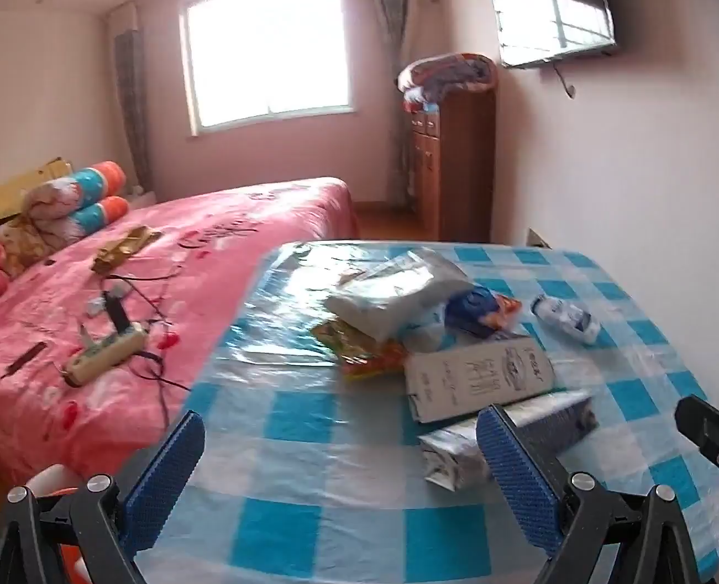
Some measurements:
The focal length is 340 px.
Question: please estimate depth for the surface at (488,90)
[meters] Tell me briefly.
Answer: Maybe 1.38 metres.

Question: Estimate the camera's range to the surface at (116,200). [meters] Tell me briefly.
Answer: 1.74 metres.

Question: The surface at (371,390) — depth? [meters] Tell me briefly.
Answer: Roughly 0.29 metres from the viewpoint.

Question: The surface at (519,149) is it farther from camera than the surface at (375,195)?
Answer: no

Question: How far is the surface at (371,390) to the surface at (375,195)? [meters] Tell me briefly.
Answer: I'd say 2.63 metres.

